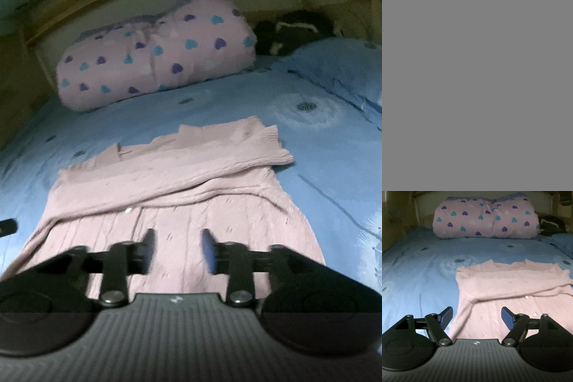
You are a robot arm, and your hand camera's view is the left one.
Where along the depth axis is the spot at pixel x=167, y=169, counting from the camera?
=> 32.4 centimetres
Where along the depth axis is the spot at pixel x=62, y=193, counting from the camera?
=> 34.3 centimetres
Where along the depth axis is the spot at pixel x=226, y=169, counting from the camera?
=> 28.6 centimetres
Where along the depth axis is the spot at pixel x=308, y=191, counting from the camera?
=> 25.1 centimetres
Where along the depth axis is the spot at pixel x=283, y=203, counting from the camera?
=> 23.4 centimetres
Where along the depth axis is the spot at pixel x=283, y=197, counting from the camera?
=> 23.7 centimetres
